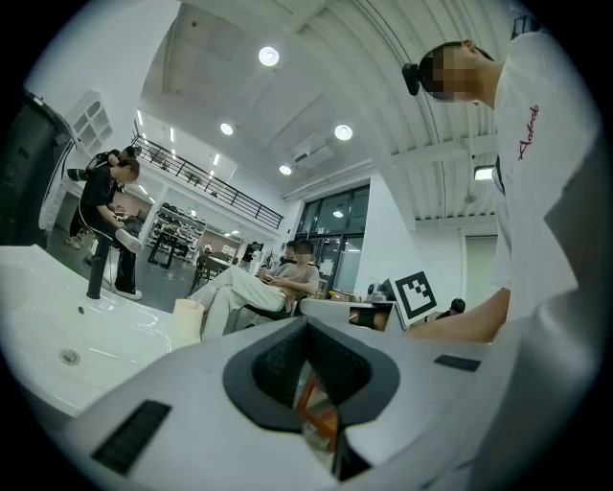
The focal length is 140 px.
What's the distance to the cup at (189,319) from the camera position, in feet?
1.0 ft

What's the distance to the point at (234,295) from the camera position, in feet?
3.1 ft

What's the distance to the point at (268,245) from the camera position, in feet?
22.5 ft

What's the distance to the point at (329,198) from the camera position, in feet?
19.2 ft

